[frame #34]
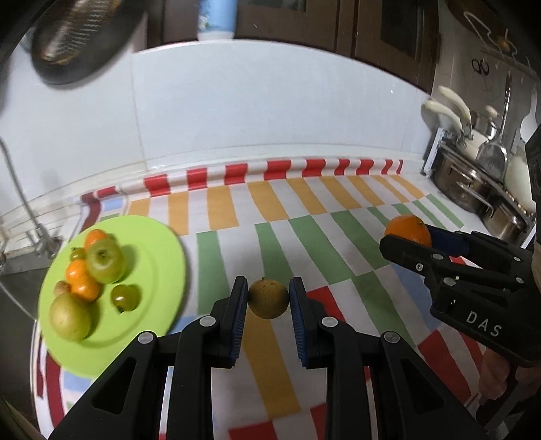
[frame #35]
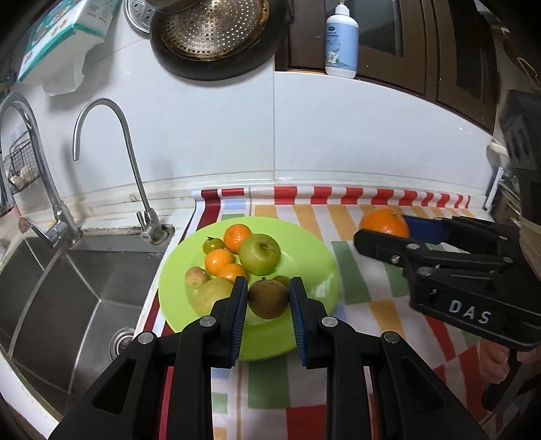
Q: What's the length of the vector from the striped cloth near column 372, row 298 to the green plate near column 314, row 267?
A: roughly 8.5 centimeters
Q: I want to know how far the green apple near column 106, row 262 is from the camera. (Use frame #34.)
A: roughly 16.3 centimeters
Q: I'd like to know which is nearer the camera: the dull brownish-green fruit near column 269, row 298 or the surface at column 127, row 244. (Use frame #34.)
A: the dull brownish-green fruit near column 269, row 298
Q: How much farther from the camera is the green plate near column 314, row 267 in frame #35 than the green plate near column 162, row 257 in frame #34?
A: 4.6 centimeters
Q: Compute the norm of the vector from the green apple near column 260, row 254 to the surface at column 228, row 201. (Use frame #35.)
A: roughly 19.4 centimeters
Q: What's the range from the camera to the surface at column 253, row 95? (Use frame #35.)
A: roughly 29.3 centimeters
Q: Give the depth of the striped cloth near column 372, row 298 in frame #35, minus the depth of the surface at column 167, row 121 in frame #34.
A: -3.9 centimeters
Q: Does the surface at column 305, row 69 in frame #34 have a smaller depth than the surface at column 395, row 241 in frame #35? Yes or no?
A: no
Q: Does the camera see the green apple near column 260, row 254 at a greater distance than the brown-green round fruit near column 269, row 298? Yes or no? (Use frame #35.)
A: yes
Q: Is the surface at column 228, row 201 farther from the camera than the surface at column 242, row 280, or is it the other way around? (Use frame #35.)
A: the surface at column 228, row 201
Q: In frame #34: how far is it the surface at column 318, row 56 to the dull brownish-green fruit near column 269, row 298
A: roughly 36.9 centimeters
